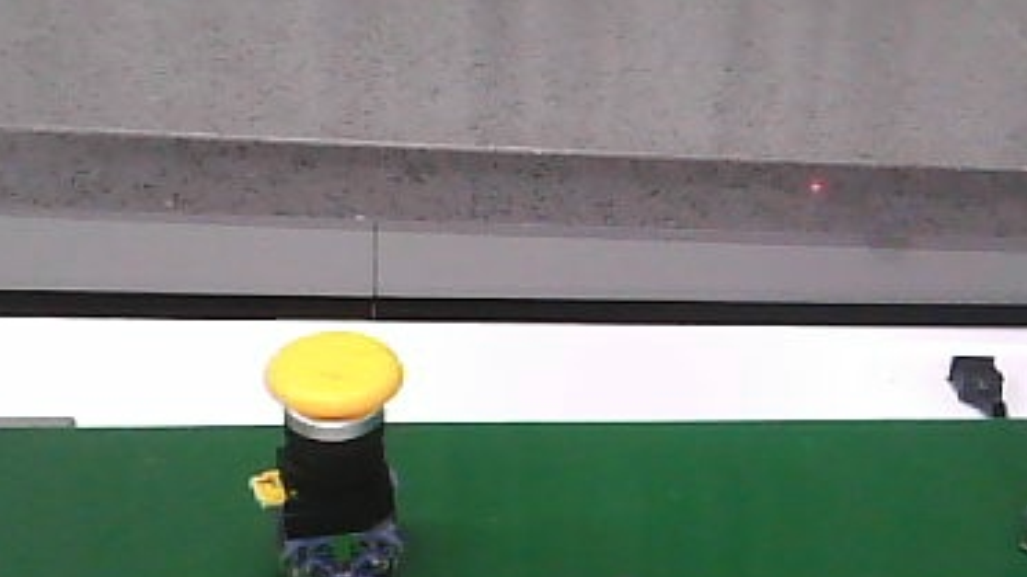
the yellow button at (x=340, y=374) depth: 0.379 meters.
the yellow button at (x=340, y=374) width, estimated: 0.037 meters.
